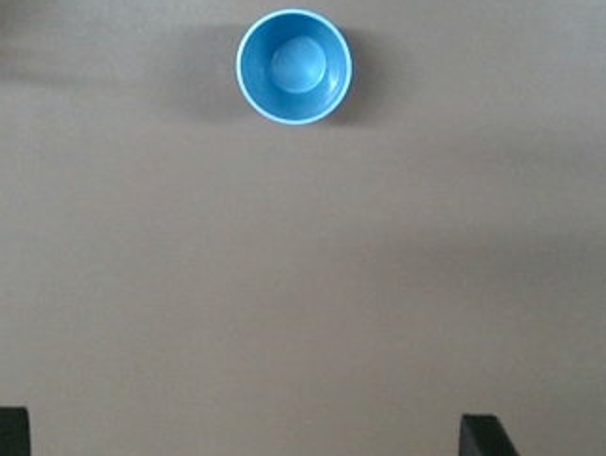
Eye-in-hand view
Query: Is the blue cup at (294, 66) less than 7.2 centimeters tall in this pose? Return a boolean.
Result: true
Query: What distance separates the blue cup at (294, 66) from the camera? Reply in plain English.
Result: About 59.8 centimeters from the camera.
